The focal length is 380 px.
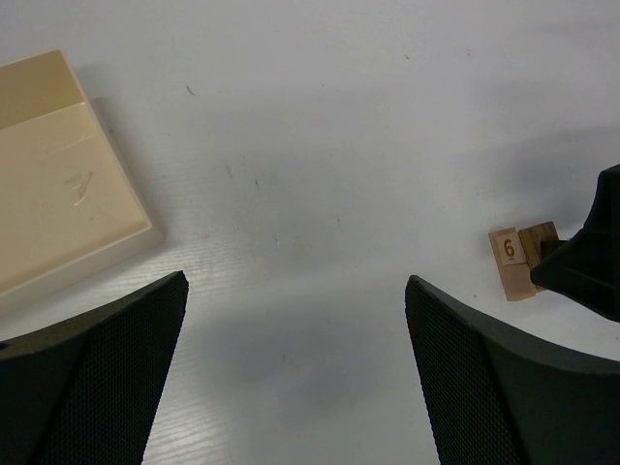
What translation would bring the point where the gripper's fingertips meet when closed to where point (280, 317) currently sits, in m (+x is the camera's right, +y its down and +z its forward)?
(-0.020, 0.057, 0.195)

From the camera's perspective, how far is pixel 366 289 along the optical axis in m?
0.366

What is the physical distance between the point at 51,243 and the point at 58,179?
55mm

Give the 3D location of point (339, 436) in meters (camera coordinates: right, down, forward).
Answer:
(0.028, 0.181, 0.338)

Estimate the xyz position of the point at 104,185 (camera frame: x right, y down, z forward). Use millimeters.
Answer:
(-177, -43, 325)

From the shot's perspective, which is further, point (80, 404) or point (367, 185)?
point (367, 185)

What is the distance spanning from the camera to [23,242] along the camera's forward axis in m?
0.306

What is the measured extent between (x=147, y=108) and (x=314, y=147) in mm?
160

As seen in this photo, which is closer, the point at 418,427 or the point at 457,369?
the point at 457,369

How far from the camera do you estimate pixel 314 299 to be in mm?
354

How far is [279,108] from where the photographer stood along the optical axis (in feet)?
1.235

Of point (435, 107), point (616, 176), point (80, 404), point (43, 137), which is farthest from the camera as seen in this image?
point (435, 107)

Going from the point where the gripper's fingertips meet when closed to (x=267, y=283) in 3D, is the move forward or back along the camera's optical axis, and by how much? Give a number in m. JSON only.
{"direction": "forward", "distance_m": 0.197}

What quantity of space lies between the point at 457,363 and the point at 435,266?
0.999 ft

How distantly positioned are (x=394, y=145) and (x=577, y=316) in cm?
27.7

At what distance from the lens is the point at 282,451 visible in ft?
1.070

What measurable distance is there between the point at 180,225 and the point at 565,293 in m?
0.320

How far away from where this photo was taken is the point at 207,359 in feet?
1.067

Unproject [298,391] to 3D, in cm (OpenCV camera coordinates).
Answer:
(-0.9, 14.0, 33.7)

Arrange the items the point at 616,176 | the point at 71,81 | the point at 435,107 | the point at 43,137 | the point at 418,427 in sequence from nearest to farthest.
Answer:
the point at 616,176
the point at 71,81
the point at 43,137
the point at 418,427
the point at 435,107

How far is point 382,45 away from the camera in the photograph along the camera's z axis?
415mm

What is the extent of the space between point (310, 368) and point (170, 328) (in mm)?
233

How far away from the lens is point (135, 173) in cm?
33.6

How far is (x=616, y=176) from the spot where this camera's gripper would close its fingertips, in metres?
0.207

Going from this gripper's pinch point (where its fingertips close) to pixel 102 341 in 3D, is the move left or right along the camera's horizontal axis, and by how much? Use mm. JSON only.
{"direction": "left", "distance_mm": 43}

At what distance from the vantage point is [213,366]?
1.067ft

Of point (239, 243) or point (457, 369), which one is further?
point (239, 243)
